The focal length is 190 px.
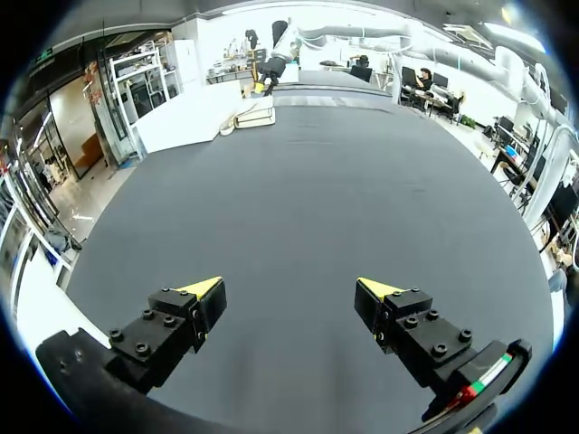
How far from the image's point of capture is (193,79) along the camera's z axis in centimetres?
344.0

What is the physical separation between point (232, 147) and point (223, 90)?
282 millimetres

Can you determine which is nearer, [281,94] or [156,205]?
[156,205]

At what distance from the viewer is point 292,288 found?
0.233m

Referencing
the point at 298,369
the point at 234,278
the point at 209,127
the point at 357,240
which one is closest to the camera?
the point at 298,369

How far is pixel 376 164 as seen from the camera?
0.415m

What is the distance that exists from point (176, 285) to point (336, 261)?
235mm

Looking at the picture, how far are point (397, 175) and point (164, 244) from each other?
1.641 feet

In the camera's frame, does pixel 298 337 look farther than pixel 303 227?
No

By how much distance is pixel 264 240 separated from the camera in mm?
286

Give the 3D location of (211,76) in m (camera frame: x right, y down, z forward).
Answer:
(-2.209, -3.949, 4.038)

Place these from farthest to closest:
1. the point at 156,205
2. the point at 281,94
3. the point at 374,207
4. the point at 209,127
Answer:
the point at 281,94 → the point at 209,127 → the point at 156,205 → the point at 374,207

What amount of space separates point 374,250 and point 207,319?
0.246m

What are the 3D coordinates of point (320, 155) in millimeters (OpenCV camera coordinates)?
(76, -144, 444)

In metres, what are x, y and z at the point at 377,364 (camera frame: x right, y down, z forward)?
(0.103, 0.174, 0.154)

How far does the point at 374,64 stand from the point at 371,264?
5149mm

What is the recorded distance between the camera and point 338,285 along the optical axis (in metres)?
0.232

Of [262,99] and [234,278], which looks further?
[262,99]

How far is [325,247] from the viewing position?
27.3 centimetres

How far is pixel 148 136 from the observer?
1.694 ft

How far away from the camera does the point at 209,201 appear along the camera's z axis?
0.354 m

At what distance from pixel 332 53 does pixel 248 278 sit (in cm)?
564.2

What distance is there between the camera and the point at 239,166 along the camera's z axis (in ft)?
1.412
